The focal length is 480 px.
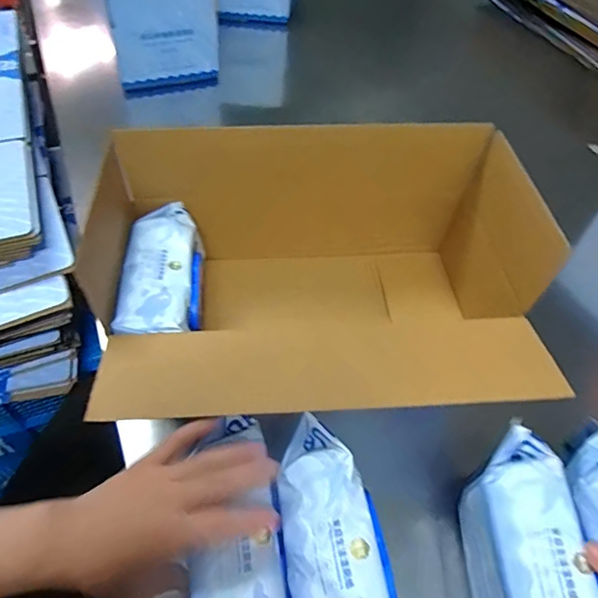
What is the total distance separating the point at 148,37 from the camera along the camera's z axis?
0.860 metres

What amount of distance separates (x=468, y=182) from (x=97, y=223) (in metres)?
0.436

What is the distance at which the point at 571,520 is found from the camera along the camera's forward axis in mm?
393

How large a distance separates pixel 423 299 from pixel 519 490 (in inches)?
10.40

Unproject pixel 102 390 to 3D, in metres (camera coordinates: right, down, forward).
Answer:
(-0.165, 0.076, 0.397)

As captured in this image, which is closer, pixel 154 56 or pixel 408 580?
pixel 408 580

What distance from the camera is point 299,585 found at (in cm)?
35.9

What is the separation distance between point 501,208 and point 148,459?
41.9cm

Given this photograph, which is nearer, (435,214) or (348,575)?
(348,575)

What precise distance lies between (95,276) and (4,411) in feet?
2.072

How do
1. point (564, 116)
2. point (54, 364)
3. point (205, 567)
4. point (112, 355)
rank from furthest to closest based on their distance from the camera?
point (564, 116), point (54, 364), point (112, 355), point (205, 567)

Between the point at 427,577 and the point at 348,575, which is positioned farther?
the point at 427,577

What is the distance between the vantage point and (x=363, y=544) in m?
0.375

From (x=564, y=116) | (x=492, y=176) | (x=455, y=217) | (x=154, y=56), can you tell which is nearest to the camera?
(x=492, y=176)

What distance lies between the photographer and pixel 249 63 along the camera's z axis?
4.169 feet

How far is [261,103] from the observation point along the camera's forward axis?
4.454 ft

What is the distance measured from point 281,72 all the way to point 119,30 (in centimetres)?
58.2

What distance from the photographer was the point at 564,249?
432 mm

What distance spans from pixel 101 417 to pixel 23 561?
10.7 centimetres

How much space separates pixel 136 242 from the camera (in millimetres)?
527

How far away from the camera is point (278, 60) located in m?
1.281

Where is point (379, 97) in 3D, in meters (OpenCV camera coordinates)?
(0.257, -0.651, 1.520)

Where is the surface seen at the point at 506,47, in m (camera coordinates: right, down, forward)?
(0.615, -0.750, 1.413)
